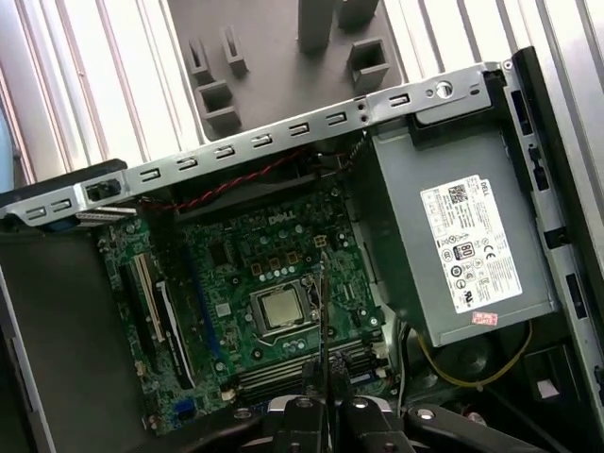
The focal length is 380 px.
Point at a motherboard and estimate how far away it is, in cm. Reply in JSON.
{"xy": [221, 320], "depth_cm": 36.8}
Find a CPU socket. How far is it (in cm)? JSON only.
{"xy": [281, 306], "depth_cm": 36.2}
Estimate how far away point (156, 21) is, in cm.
38.1
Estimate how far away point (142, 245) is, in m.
0.37
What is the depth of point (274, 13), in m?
0.38
